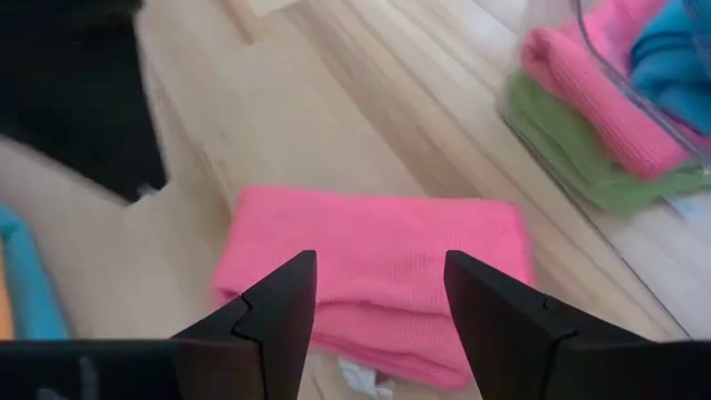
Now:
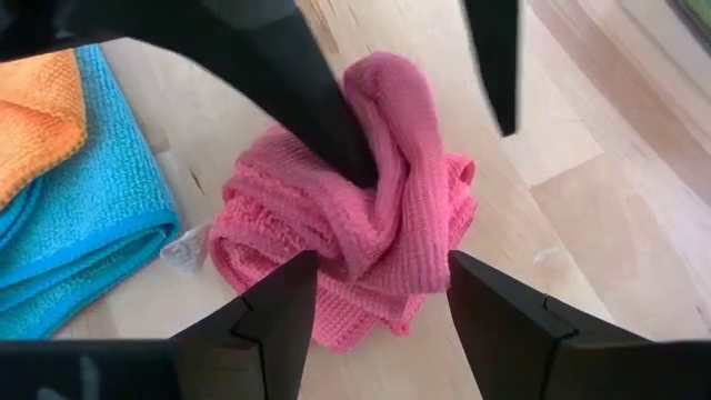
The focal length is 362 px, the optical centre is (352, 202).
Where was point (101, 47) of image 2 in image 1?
[37, 252]
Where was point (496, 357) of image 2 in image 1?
on the gripper
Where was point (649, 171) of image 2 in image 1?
hidden
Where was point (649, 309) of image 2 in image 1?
out of view
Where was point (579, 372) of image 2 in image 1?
on the gripper
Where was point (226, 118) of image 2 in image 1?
[138, 305]
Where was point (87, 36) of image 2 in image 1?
moved
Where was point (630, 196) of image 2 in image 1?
hidden
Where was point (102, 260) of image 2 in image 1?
out of view
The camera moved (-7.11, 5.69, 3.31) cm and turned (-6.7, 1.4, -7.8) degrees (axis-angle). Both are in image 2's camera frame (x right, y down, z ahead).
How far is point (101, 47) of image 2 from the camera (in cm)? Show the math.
In image 1: (37, 252)
Lens distortion: small
With the camera's turn undone = (37, 252) rotated by (6.7, -1.4, 7.8) degrees = (21, 166)
Parallax in y = 166 - 47 = 119 px
Pixels from centre = 166 - 202 = -36 px
Depth = (focal length * move down - pixels from centre * move ahead) / parallax = (362 * 5.69 - (-36) * 3.31) / 119 = (2059.78 - (-119.16)) / 119 = 2178.94 / 119 = 18.3 cm
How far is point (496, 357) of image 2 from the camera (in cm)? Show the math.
In image 1: it moves with the camera, so can't triangulate
Estimated depth ~ 7.8 cm
